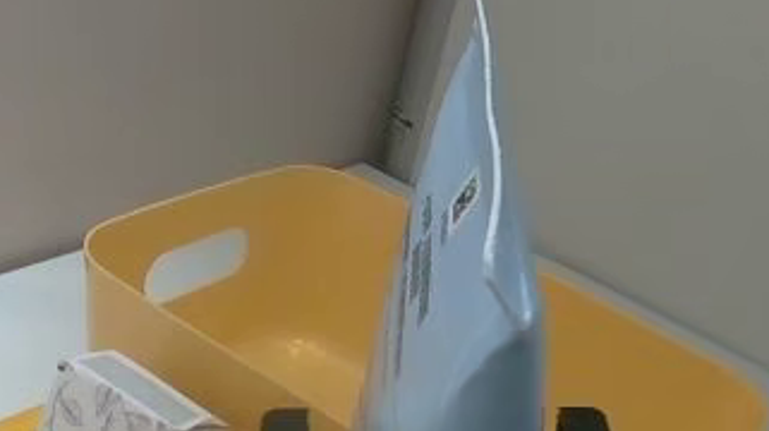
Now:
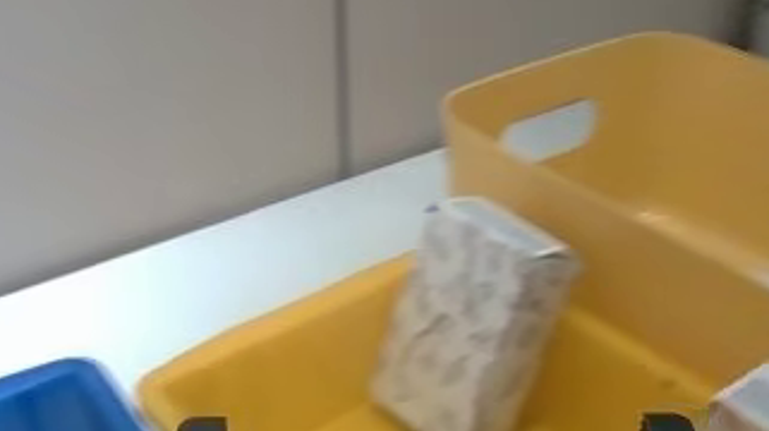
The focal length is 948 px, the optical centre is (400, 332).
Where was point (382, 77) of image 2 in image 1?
[10, 180]
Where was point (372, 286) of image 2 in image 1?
out of view
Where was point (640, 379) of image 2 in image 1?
out of view
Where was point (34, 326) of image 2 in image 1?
out of view
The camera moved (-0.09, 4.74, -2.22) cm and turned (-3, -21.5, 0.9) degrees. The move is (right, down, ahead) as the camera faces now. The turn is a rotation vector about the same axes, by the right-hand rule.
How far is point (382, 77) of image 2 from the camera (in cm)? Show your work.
Match in image 1: (10, 180)
Lens distortion: small
Corrected for the turn = (10, 180) rotated by (3, 21.5, -0.9) degrees = (382, 145)
Disparity in y = 145 − 77 = 68 px
Pixels from centre = 145 − 332 = -187 px
Depth = (focal length × move down − pixels from centre × move ahead) / disparity = (948 × 4.74 − (-187) × (-2.22)) / 68 = (4493.52 − 415.14) / 68 = 4078.38 / 68 = 60.0 cm
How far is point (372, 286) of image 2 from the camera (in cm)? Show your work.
Match in image 1: out of view, so can't triangulate
Estimated depth ≈ 41.1 cm
